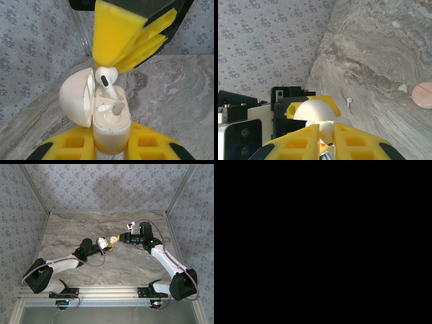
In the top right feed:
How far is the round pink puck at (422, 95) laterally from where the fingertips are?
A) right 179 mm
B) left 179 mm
A
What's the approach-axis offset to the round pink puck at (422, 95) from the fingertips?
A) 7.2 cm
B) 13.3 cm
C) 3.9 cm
B
